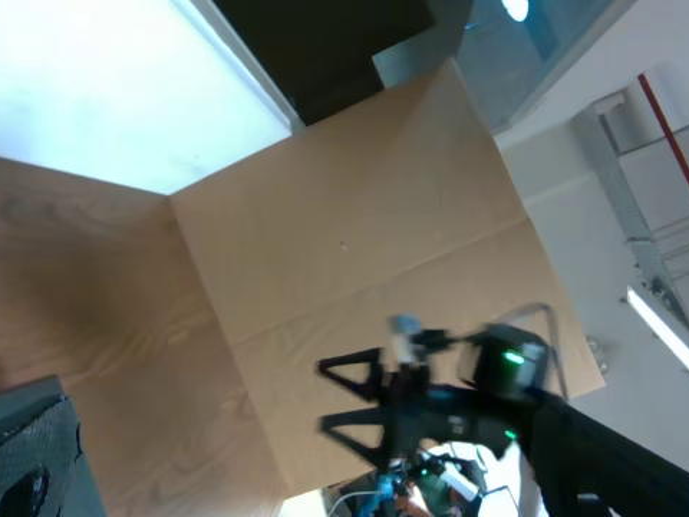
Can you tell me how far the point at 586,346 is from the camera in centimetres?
108.6

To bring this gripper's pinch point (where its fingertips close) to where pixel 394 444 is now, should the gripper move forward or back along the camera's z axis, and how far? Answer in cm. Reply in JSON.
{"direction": "forward", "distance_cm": 35.9}

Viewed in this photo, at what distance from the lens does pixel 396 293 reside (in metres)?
1.119

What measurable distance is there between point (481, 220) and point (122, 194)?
79.3 cm

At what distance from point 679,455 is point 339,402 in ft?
11.753

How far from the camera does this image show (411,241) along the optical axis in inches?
43.70

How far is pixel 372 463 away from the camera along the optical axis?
1.465 feet

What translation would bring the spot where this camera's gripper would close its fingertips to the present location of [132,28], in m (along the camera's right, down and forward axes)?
(-0.238, -0.302, 0.426)

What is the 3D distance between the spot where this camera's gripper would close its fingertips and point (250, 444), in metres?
1.058

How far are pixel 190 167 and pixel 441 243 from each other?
1.983 feet

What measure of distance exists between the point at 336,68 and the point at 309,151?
0.652ft

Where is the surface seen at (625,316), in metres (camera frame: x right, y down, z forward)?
(2.042, 0.426, 3.551)

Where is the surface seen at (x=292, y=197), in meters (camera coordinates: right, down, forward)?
(-0.130, -0.149, 1.136)

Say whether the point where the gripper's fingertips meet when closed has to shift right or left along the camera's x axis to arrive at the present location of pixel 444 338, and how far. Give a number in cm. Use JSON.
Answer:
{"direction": "right", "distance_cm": 10.6}

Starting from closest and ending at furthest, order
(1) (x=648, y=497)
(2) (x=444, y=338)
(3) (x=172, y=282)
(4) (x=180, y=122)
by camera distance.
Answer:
(1) (x=648, y=497) → (2) (x=444, y=338) → (4) (x=180, y=122) → (3) (x=172, y=282)

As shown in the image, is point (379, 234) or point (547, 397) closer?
point (547, 397)

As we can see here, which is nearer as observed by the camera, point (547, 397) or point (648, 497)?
point (648, 497)

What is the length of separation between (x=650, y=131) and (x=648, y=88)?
0.267m

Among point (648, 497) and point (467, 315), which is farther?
point (467, 315)

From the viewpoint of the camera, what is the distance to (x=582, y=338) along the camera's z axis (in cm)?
108.6

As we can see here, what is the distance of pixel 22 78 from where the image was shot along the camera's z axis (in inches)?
20.10

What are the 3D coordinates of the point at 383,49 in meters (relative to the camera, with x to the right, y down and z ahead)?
(0.088, -0.478, 1.075)

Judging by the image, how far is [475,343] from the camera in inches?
19.74

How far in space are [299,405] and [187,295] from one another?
38.9cm

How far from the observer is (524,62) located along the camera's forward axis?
2.109 m

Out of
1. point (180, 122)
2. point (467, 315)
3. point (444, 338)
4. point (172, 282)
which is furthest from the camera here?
point (467, 315)

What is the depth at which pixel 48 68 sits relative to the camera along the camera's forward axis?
1.692 ft
